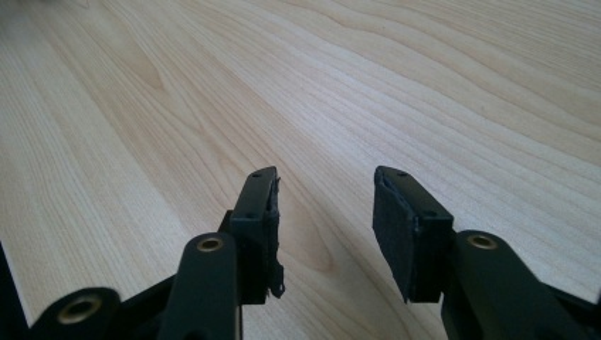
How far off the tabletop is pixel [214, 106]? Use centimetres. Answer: 0.0 centimeters
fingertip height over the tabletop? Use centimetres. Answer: 2.9 centimeters
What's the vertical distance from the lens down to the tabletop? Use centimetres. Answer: 13.2 centimeters
